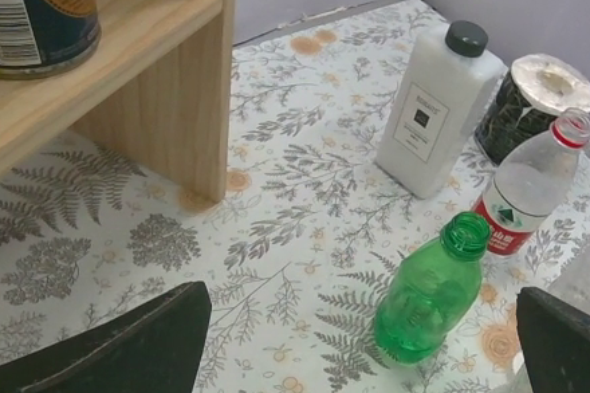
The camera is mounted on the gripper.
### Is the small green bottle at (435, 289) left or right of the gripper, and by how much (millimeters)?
47mm to the right

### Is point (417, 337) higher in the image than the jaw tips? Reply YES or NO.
NO

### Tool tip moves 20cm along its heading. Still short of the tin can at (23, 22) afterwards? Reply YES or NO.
NO

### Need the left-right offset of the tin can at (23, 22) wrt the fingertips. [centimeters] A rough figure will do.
15cm to the left

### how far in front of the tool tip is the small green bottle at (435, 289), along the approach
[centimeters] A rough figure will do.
12cm

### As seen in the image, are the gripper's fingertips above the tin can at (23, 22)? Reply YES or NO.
NO

